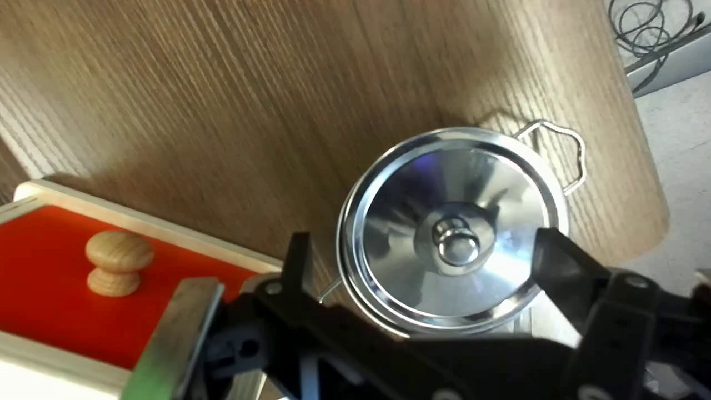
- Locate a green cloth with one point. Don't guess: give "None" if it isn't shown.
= None
